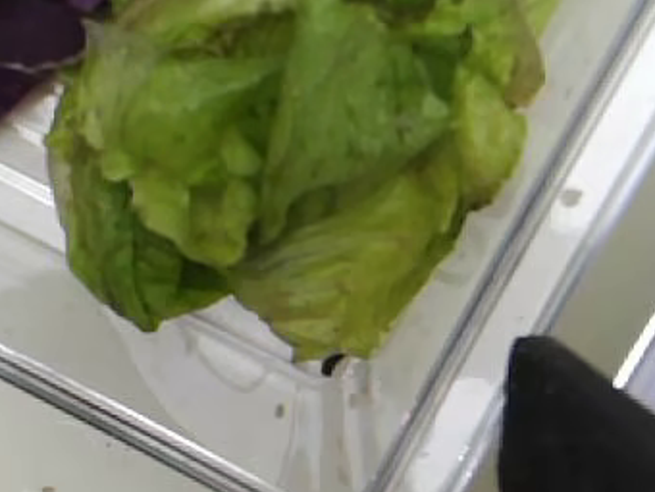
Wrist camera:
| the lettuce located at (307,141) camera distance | 15.8 cm |
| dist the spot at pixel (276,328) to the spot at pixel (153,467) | 4.8 cm |
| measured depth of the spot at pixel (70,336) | 21.3 cm |
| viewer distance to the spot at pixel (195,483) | 22.1 cm |
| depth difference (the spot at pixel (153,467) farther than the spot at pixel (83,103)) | 4.6 cm |
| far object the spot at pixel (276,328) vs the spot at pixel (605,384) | the spot at pixel (276,328) |
